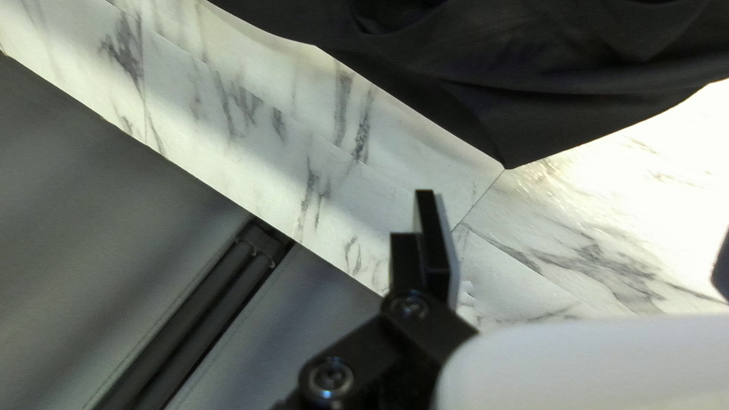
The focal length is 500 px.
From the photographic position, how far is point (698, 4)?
0.721 ft

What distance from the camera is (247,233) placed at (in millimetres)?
530

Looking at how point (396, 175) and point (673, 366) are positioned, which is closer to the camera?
point (673, 366)

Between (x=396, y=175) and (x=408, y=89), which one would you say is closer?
(x=408, y=89)

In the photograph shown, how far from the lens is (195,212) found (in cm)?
53.4

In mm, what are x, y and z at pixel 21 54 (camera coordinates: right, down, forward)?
(-359, -158, 530)

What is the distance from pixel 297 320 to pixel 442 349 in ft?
1.42

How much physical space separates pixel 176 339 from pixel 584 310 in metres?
0.36

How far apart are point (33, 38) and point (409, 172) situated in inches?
15.89

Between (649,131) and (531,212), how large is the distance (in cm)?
10.0

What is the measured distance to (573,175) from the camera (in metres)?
0.33

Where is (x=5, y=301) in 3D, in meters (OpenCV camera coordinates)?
(-0.317, 0.085, 0.442)

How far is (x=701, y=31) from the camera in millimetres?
231

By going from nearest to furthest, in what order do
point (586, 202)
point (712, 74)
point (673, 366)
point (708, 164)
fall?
point (673, 366), point (712, 74), point (708, 164), point (586, 202)

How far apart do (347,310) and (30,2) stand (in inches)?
16.46

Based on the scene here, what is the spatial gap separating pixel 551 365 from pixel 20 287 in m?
0.51

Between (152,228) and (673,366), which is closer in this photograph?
(673,366)

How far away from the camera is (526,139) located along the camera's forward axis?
0.29 meters

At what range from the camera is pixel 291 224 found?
508 millimetres

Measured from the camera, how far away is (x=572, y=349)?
7.2 cm

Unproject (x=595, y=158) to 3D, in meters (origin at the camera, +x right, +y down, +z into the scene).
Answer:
(0.145, -0.029, 0.310)

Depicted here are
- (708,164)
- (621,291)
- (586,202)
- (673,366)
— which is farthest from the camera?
(621,291)

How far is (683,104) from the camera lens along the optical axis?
26.5 cm
